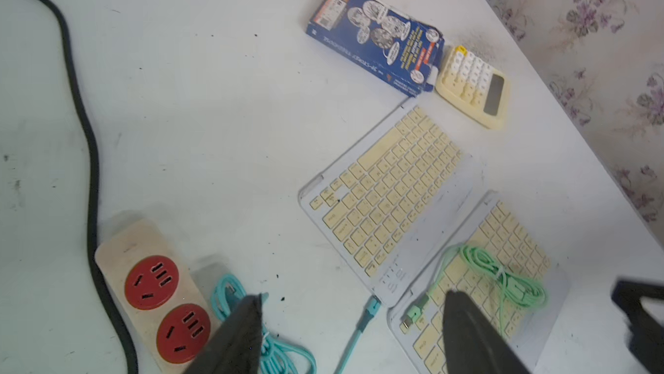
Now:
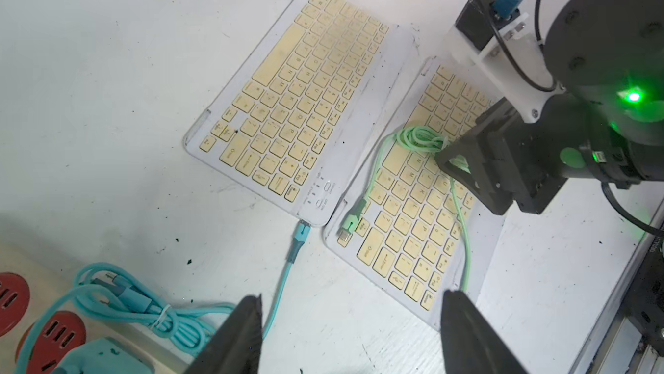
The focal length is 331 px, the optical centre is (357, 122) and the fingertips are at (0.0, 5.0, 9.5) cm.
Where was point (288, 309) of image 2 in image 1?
out of view
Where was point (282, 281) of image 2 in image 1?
[350, 345]
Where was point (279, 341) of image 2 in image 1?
out of view
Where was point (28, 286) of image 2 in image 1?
[178, 274]
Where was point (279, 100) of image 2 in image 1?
[374, 186]
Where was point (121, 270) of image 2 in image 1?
[241, 287]
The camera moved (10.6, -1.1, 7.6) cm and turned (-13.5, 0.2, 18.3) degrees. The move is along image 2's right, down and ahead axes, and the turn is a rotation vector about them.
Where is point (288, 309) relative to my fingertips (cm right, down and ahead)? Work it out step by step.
Match in image 1: out of view, so can't triangulate
Depth by eye ≈ 27.1 cm
Right of the camera ≈ -5.7 cm
Down from the camera ≈ 14.4 cm
Offset = (right, down, depth) − fingertips = (-5.7, 14.4, 27.1) − (0.0, 5.0, 9.5) = (-5.7, 9.4, 17.6) cm
Between the fingers? no
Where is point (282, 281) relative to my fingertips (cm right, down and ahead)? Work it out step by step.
Match in image 1: (350, 345)
Lens distortion: small
Corrected for the turn = (350, 345) rotated by (13.5, -0.2, -18.3) degrees = (401, 239)
Disparity in x = 401 − 282 = 119 px
Pixels from centre = 401 − 357 = 44 px
Depth = (focal length × move right − pixels from centre × move ahead) ÷ disparity = (331 × 10.6 − 44 × 7.6) ÷ 119 = (3508.6 − 334.4) ÷ 119 = 3174.2 ÷ 119 = 26.7 cm
Right of the camera ≈ -6.1 cm
Down from the camera ≈ 12.0 cm
Offset = (right, down, depth) − fingertips = (-6.1, 12.0, 26.7) − (0.0, 5.0, 9.5) = (-6.1, 7.0, 17.2) cm
Between the fingers? no
